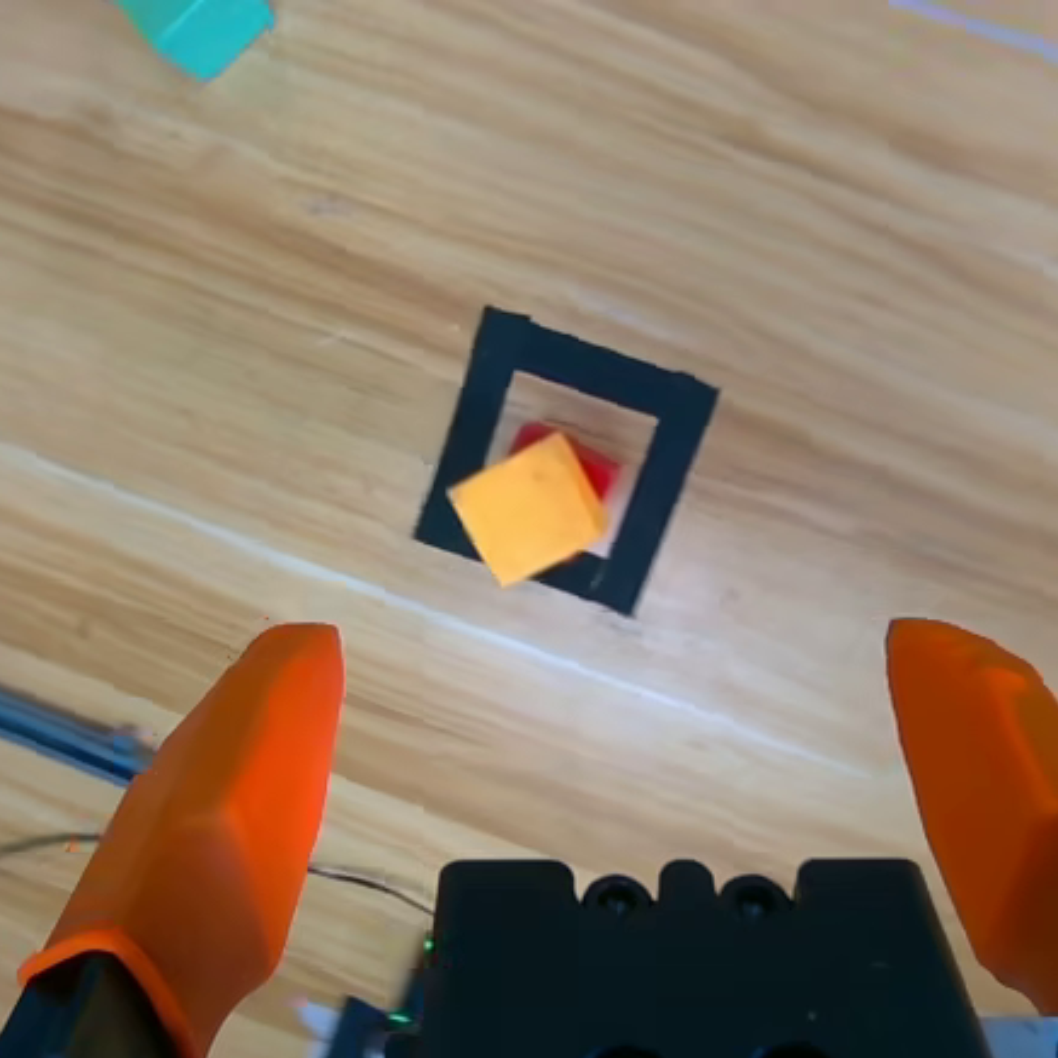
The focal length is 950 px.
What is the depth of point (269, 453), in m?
0.41
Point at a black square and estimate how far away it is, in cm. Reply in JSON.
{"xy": [512, 345], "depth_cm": 39.1}
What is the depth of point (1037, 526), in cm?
38.1
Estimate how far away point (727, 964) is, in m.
0.07
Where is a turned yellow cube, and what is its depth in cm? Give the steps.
Location: (533, 514)
Endpoints: (505, 460), (558, 561)
Apparent size = √((558 - 505)² + (561 - 460)²) = 114 px
True size ≈ 3.9 cm
Distance from the camera = focal length × true size / apparent size = 950 × 3.9 / 114 = 32.5 cm
